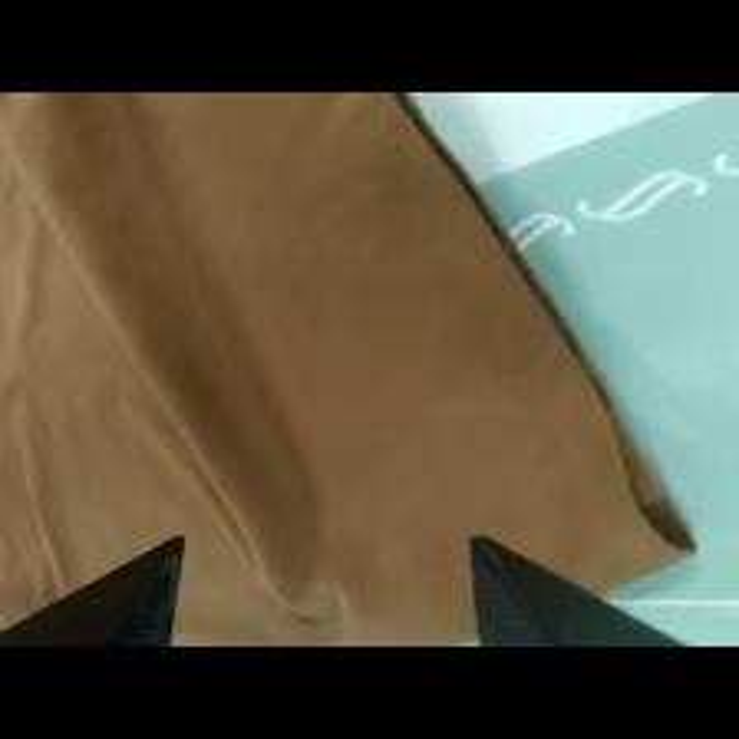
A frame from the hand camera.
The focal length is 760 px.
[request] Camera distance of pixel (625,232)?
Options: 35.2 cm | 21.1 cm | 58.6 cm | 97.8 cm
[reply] 21.1 cm
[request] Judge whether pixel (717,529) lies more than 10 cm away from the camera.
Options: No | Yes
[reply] Yes
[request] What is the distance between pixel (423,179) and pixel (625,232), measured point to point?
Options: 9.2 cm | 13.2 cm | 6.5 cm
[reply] 6.5 cm
